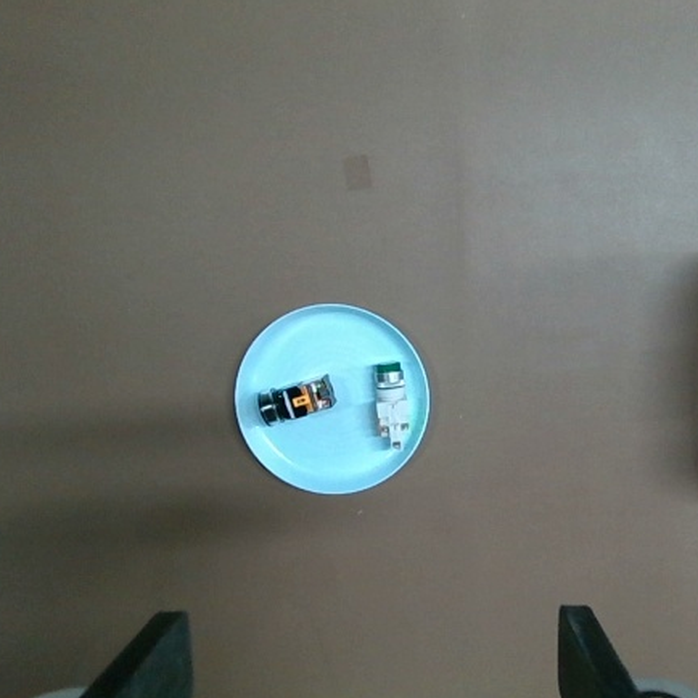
In this wrist-cam shot, is the orange switch seen at (298, 404) on the left or the right side of the fingers?
Answer:
left
How far is the orange switch seen at (298, 404) beyond where the jaws currently end, along the gripper axis? Report lengths in mm. No need to be exact. Just the number.
Answer:
418
